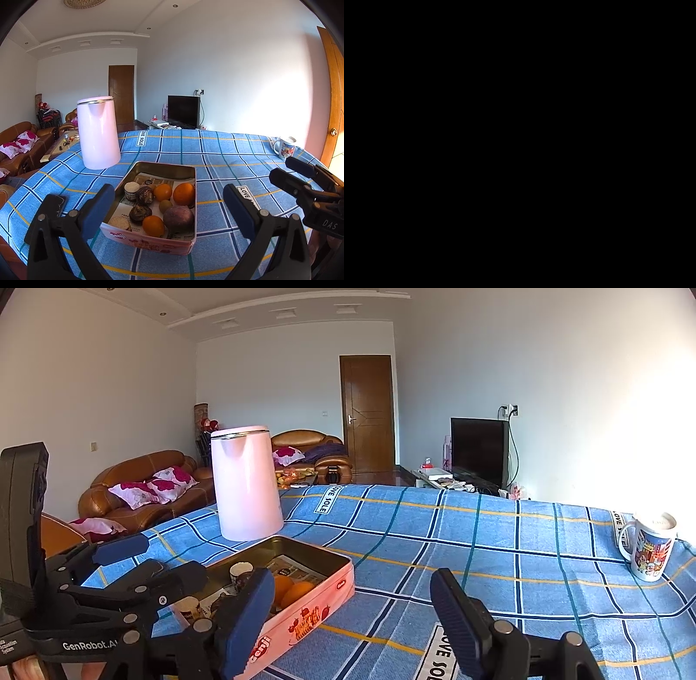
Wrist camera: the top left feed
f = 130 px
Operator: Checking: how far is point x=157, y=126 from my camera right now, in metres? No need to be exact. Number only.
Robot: 2.24
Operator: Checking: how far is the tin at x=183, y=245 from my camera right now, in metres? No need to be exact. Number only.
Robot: 0.13
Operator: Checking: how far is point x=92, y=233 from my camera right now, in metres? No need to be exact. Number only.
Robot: 0.06
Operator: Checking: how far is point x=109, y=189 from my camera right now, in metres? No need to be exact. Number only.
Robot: 0.09
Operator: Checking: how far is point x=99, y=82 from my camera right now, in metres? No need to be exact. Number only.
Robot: 3.36
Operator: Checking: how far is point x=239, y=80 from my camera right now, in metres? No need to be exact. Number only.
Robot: 1.20
